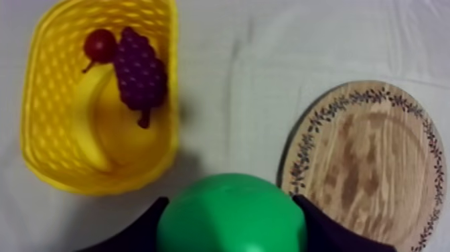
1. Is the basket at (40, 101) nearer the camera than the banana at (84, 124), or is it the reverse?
basket
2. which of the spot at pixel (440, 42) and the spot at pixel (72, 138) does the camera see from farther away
spot at pixel (440, 42)
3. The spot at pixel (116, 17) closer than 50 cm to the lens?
yes
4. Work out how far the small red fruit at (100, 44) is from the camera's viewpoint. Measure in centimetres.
31.7
